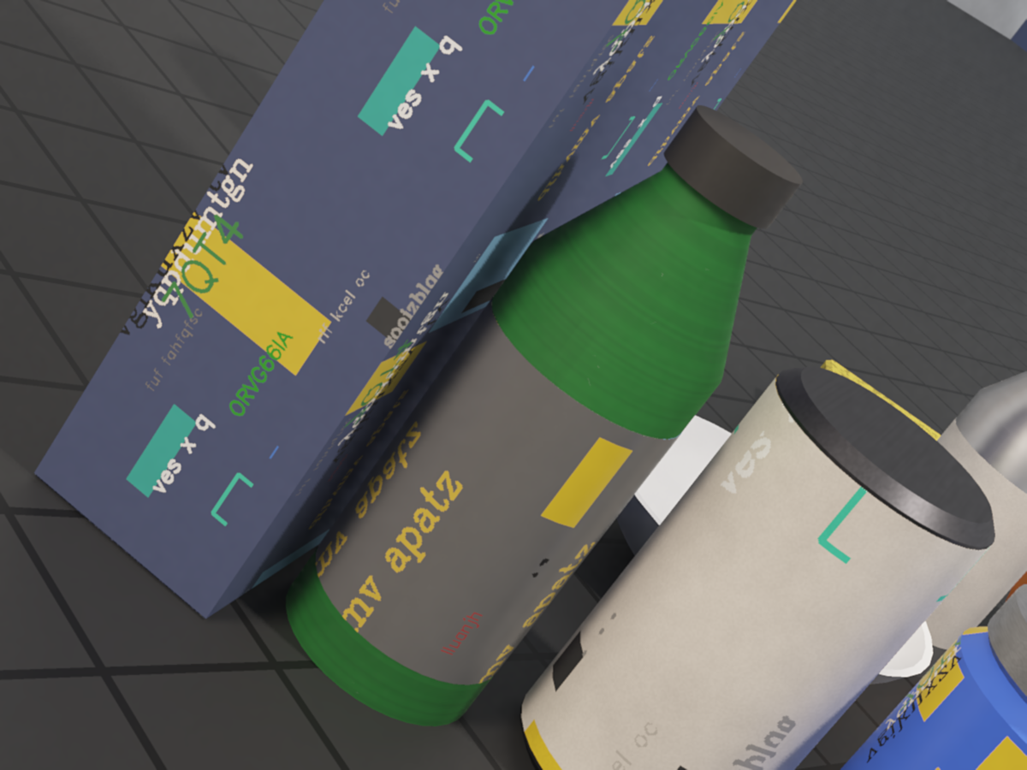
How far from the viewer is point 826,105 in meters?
1.805

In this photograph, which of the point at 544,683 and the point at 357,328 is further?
the point at 544,683

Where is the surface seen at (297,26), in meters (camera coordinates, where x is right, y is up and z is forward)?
(-0.109, 0.181, 0.896)

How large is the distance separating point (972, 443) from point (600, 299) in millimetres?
288

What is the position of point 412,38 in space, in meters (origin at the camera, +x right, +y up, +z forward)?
(-0.022, 0.075, 0.382)

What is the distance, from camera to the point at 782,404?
0.424 meters

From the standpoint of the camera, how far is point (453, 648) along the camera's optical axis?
43.3 centimetres

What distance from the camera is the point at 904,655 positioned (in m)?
0.607

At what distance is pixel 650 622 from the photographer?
436mm

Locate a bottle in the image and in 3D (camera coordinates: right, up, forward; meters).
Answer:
(538, 430), at (0.006, -0.011, 0.408)

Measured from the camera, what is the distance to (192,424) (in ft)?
1.369

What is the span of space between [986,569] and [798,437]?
260 millimetres

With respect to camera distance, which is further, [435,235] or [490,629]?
[490,629]

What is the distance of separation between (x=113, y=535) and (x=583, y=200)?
0.150 meters

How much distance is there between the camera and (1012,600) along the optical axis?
0.437m

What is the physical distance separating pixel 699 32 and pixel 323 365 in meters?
0.133

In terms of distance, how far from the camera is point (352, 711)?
43.2 centimetres
